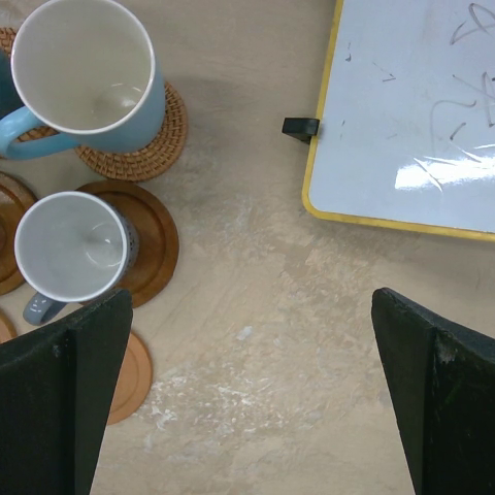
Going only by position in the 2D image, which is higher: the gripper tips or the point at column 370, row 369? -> The gripper tips are higher in the 2D image.
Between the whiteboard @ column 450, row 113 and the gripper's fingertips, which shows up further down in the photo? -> In the photo, the gripper's fingertips appear further down.
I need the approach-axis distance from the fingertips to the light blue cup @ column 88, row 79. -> I'd say 21.0 centimeters.
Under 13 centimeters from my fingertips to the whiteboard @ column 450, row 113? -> Nope.
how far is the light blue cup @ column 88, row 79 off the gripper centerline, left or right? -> Close to 12.4 centimeters to the left.
